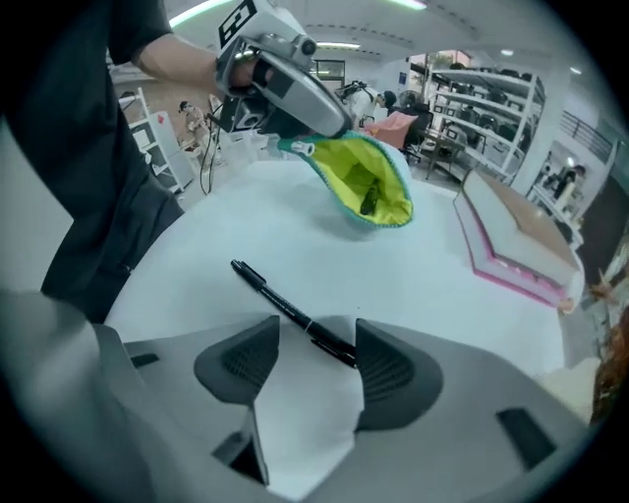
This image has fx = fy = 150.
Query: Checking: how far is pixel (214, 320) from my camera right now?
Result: around 114 mm
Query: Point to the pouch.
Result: (368, 201)
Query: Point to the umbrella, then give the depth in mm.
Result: no umbrella visible
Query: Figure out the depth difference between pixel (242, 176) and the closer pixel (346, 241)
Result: around 138 mm
